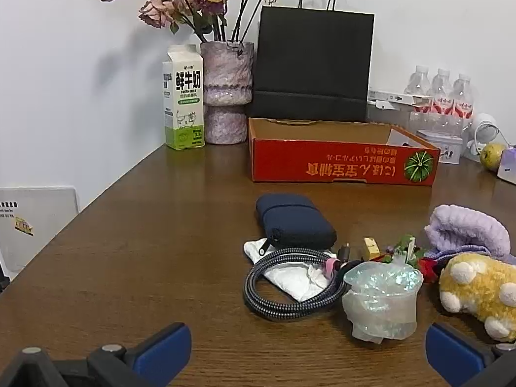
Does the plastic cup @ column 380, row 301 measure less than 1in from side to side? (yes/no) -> no
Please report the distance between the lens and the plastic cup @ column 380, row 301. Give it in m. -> Approximately 0.251m.
